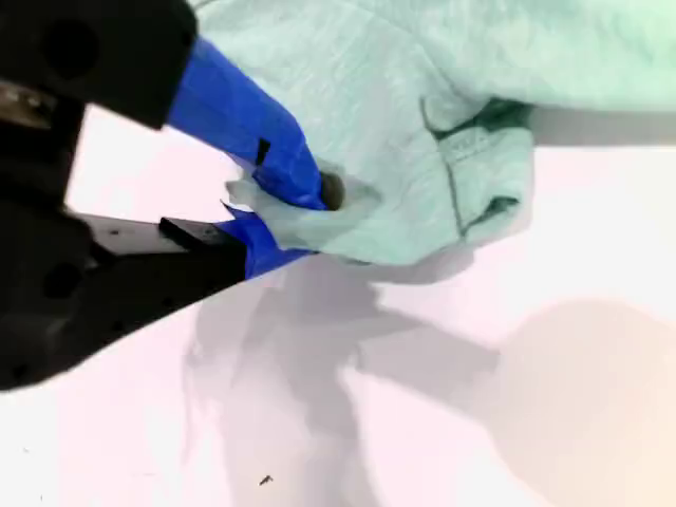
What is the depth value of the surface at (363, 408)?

Roughly 4.1in.

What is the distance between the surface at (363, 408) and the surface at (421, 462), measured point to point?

0.7in

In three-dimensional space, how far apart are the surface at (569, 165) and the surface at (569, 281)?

That's roughly 0.9in.

